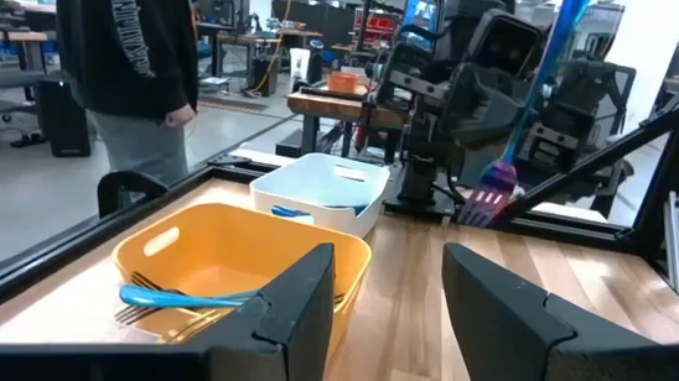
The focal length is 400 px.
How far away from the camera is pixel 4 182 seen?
2607mm

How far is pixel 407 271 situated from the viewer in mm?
508

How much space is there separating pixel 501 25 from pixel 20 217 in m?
2.65

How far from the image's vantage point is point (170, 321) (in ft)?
1.09

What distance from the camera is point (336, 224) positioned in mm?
470

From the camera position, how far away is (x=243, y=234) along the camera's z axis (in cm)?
44.6

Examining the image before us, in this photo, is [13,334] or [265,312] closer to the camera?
[265,312]

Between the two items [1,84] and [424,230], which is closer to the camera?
[424,230]

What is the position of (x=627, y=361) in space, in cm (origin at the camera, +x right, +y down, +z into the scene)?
(3.3, 2.0, 4.4)

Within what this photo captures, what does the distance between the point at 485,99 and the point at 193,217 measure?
0.32 metres

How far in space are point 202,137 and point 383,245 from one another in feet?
11.06

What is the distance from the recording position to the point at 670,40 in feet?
10.98

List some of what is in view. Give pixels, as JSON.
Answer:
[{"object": "blue iridescent fork", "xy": [532, 90]}]

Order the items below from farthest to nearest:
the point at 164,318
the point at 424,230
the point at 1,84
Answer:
1. the point at 1,84
2. the point at 424,230
3. the point at 164,318

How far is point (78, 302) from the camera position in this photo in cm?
39.5

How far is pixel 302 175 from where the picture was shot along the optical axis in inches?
24.45

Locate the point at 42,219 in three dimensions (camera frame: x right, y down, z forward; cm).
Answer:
(-159.1, 15.6, 220.5)

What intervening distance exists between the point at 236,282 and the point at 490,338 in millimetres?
396
